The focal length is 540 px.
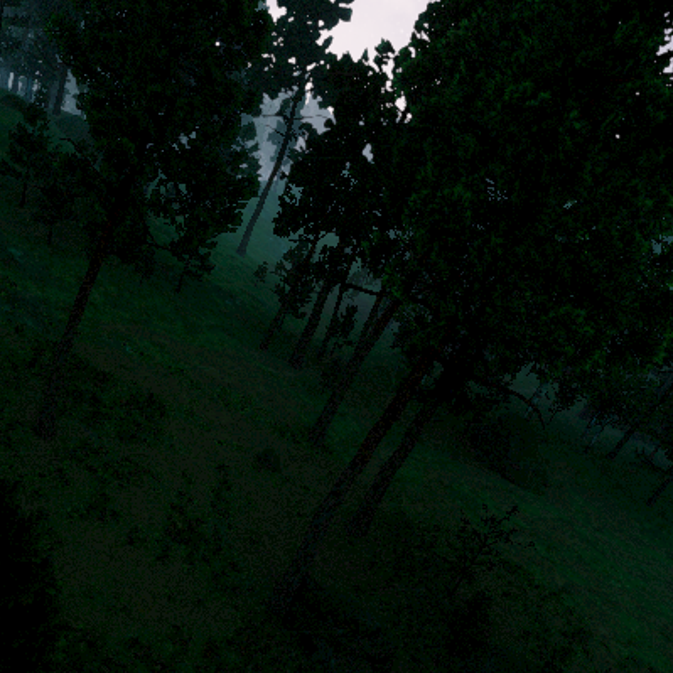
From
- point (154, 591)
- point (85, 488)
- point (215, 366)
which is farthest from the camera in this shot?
point (215, 366)

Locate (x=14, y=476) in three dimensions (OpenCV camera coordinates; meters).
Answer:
(-13.85, 6.00, 20.95)

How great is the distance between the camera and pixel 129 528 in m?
21.7

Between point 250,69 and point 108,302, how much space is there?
1863 inches

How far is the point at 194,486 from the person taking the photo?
88.5 ft

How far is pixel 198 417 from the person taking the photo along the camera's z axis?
33.9 metres

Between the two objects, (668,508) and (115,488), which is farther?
(668,508)

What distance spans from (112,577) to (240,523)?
845 centimetres

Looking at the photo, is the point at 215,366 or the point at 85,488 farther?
the point at 215,366

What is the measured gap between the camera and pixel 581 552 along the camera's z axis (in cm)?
4291

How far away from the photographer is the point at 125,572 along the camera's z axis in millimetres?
19563

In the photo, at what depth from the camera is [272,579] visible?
2414 centimetres

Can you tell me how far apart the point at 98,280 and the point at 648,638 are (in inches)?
1830

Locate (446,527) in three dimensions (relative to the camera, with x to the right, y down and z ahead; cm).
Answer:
(724, 1306, 3655)

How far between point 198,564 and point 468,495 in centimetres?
2736

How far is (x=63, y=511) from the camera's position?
67.8 ft

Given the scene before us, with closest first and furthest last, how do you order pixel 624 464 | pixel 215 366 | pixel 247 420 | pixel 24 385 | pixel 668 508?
pixel 24 385, pixel 247 420, pixel 215 366, pixel 668 508, pixel 624 464

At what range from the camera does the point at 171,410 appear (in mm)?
32894

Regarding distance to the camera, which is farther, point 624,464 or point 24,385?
point 624,464

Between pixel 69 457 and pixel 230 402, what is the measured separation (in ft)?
50.9

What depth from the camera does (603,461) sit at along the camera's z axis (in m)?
63.3

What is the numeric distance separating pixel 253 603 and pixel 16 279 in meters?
27.7

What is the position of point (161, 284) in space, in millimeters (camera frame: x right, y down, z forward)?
(-16918, -4809, 50629)
